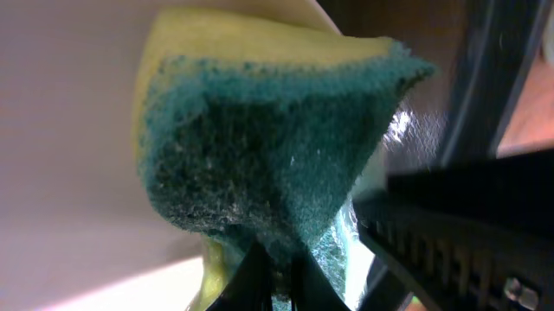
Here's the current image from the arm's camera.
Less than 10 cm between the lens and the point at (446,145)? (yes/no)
no

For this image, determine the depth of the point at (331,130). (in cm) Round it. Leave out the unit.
8

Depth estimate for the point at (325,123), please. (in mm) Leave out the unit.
83

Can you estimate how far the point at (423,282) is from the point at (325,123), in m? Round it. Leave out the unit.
0.06

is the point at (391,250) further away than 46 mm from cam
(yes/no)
yes

